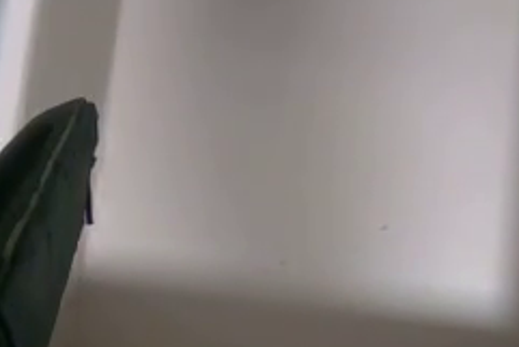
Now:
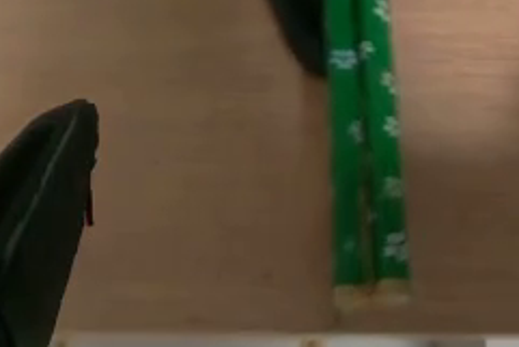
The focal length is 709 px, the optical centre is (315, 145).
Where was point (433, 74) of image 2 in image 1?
out of view
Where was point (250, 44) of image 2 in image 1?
out of view
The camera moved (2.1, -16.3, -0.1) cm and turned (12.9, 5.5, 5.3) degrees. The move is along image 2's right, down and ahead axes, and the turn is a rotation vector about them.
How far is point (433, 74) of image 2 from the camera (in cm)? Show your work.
Same point in image 1: out of view, so can't triangulate
Depth by eye ≈ 18.0 cm
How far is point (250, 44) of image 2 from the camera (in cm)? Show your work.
Same point in image 1: out of view, so can't triangulate
Depth by eye ≈ 18.0 cm
